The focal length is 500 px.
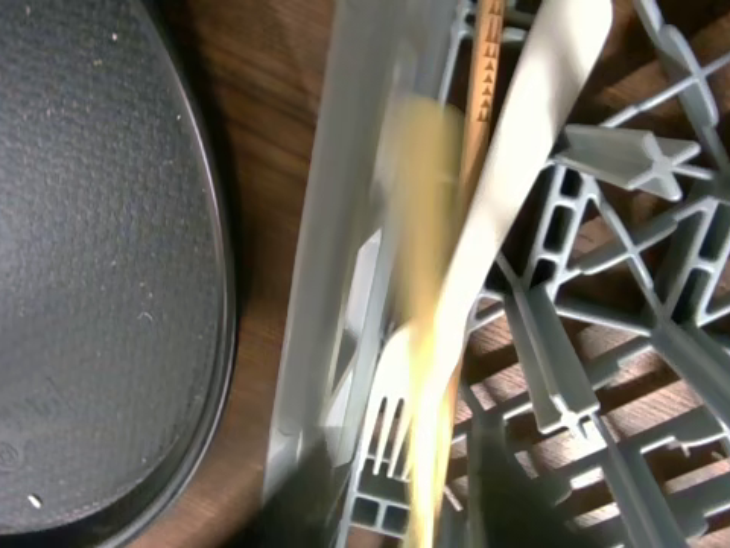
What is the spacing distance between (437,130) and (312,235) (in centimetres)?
8.0

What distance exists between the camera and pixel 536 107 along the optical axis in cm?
13.2

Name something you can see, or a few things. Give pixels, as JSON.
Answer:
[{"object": "cutlery", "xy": [432, 379]}]

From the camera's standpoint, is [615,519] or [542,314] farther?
[615,519]

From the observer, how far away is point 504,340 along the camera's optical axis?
186 mm

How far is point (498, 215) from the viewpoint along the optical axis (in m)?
0.143

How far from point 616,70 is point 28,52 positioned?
211mm

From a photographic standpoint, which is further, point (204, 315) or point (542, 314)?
point (204, 315)

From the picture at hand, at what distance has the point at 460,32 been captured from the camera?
14.7 centimetres

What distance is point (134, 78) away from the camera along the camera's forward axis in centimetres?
18.8

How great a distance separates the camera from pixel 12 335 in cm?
23.6

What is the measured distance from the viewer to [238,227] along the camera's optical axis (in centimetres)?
19.7

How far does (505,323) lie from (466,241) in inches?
2.12

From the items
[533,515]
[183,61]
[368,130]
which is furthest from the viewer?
[183,61]

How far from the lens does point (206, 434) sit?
8.83 inches

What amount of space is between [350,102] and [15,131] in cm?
18.6

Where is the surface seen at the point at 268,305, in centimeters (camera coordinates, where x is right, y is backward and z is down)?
(-3.8, -20.3, 1.3)

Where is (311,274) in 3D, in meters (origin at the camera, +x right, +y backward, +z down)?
(-0.009, -0.086, 0.000)
